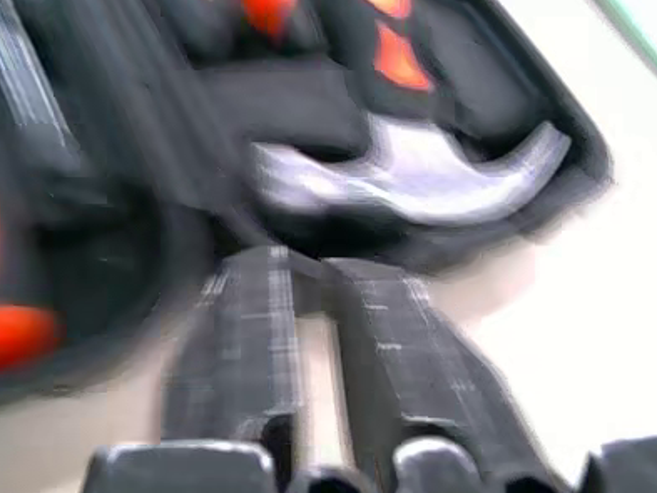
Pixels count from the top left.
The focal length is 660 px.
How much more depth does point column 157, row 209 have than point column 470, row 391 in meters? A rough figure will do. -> 0.08 meters
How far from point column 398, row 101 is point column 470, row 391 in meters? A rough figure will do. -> 0.15 meters
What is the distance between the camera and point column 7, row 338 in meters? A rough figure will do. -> 0.12 meters
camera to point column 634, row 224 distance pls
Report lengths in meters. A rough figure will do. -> 0.27 meters
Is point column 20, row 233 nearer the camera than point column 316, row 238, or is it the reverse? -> Point column 20, row 233
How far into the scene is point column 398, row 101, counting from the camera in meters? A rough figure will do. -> 0.21 meters
